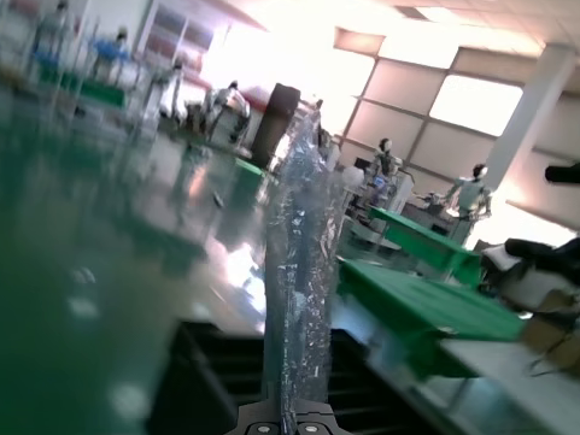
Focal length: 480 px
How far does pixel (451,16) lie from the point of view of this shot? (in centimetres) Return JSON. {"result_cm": 723.7}
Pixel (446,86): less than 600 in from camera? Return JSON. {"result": true}
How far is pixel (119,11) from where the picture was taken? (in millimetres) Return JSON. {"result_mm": 6942}
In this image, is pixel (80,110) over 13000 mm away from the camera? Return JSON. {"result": false}
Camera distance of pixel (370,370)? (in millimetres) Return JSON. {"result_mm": 731}
